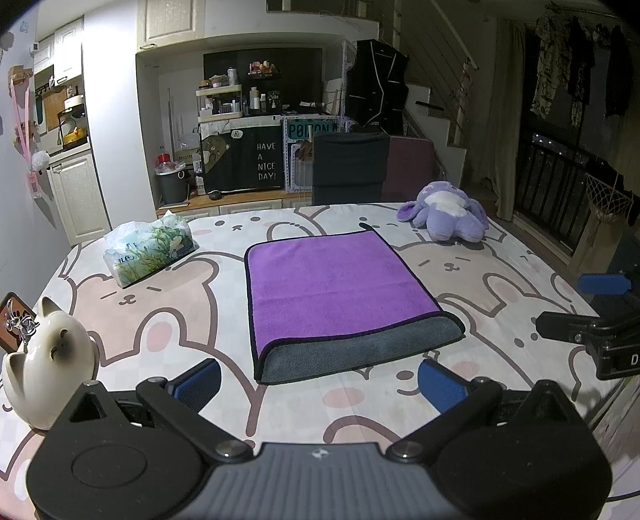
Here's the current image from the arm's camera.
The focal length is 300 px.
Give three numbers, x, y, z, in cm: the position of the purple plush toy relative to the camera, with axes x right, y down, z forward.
[29.2, -19.5, 64.0]
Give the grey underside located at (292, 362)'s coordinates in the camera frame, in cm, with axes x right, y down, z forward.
[-3.2, 8.5, 35.5]
